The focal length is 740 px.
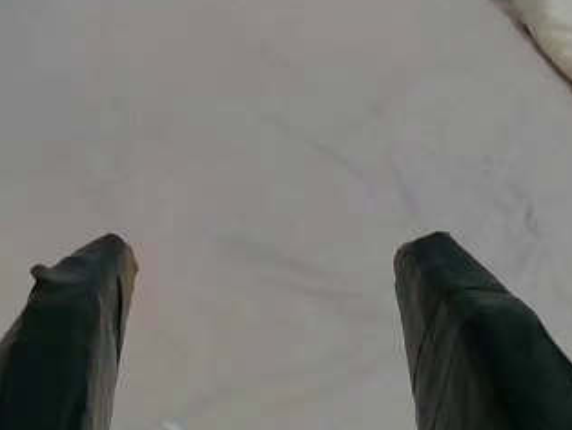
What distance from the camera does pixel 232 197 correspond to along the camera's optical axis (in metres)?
0.497

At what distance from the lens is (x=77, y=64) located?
49.2cm

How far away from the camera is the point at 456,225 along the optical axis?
2.084 feet

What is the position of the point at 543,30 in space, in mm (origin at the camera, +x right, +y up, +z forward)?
(330, 241, 987)

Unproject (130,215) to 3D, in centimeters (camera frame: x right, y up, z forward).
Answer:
(-9.4, 0.0, 43.4)

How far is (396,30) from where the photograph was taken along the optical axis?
0.828 m

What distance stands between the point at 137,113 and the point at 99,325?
0.434 metres

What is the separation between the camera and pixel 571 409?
0.074m

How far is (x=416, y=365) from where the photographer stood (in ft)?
0.339

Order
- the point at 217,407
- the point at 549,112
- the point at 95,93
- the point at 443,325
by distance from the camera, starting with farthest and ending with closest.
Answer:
the point at 549,112
the point at 95,93
the point at 217,407
the point at 443,325

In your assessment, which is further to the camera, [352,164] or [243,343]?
[352,164]

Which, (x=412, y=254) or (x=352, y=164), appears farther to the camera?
(x=352, y=164)

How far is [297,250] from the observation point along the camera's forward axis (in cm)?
50.0

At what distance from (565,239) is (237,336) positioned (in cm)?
40.4

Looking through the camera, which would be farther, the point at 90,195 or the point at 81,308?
the point at 90,195

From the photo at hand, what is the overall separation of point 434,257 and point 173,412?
30.4cm

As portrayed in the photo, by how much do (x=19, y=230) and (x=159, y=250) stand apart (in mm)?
91

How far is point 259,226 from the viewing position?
495 mm

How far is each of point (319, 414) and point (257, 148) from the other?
207 millimetres

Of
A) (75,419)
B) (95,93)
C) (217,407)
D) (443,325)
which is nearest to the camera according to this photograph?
(75,419)

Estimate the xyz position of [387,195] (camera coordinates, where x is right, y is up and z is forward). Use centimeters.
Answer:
(8.0, 1.6, 61.0)

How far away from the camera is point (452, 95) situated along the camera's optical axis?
2.610 ft

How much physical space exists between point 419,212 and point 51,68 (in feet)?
1.041
